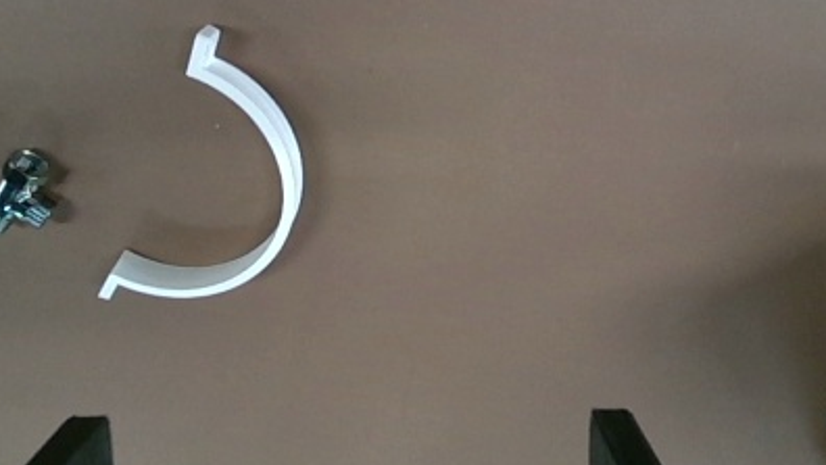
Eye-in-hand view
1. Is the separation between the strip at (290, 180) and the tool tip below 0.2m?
No
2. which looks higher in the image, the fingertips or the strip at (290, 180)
The strip at (290, 180)
